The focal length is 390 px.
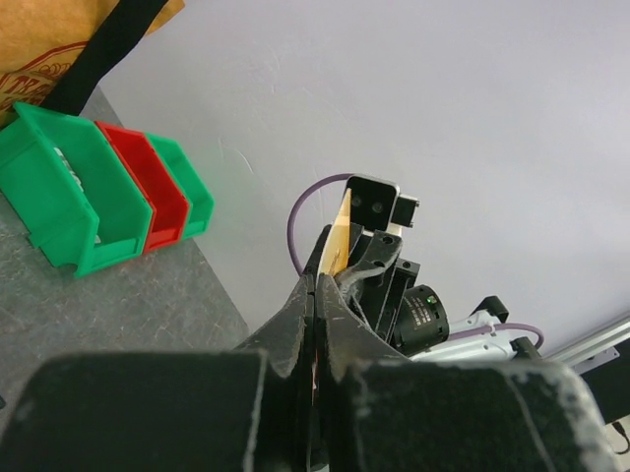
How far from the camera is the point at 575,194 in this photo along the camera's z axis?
28.44 inches

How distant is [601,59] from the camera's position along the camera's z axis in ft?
2.279

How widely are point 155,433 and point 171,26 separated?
35.90 inches

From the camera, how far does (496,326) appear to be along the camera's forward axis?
45.6 cm

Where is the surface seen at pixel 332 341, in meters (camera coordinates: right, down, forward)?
(0.002, 0.023, 0.085)

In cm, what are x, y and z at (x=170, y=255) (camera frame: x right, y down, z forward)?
(-25.4, 3.1, 65.0)

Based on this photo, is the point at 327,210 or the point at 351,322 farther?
the point at 327,210

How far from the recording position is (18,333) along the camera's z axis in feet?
1.117

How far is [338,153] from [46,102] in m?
0.488

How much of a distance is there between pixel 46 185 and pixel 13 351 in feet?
0.550

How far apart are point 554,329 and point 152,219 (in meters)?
0.761

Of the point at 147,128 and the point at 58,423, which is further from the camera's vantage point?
the point at 147,128

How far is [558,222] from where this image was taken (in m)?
0.732

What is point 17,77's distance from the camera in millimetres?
326

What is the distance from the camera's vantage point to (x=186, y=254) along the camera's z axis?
704 mm

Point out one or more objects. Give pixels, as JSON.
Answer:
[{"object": "card", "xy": [342, 237]}]

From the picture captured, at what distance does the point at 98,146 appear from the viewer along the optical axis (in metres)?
0.494

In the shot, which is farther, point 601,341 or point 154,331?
point 601,341
